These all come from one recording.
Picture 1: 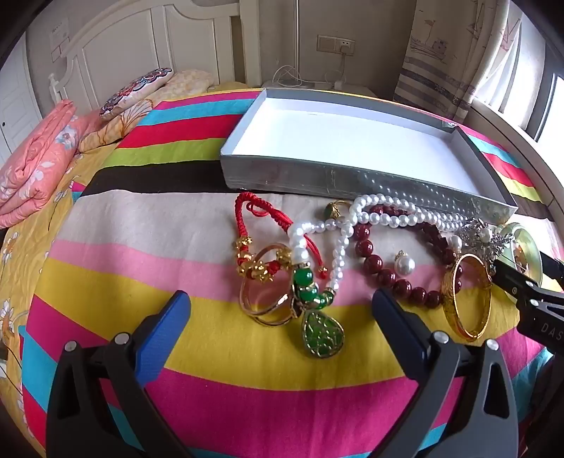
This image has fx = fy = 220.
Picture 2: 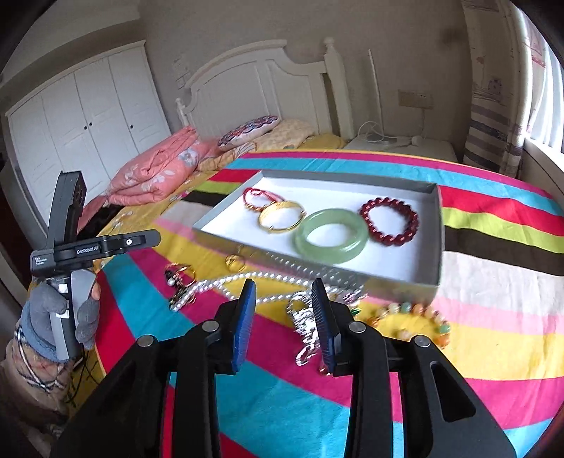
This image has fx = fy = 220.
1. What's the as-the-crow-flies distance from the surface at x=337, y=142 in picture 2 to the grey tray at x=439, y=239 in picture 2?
roughly 95.7 cm
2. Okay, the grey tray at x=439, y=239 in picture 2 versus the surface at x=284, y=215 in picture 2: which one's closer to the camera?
The grey tray at x=439, y=239 in picture 2 is closer to the camera.
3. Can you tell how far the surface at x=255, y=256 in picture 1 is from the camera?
About 12.4 cm.
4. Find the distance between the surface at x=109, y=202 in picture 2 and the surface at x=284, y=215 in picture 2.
Roughly 149.2 cm.
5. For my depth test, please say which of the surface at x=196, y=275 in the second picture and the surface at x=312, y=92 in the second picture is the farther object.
The surface at x=312, y=92 in the second picture, I'd say.
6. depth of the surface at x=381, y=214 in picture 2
25.2 cm, roughly.
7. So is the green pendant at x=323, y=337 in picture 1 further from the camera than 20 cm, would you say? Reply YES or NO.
NO
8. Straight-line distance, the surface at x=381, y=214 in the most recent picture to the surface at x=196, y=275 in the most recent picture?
Looks like 24.3 cm.
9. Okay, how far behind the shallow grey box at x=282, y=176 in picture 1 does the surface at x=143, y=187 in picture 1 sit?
Around 2.7 cm deeper.
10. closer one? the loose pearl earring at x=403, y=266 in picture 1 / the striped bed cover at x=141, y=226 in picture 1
the loose pearl earring
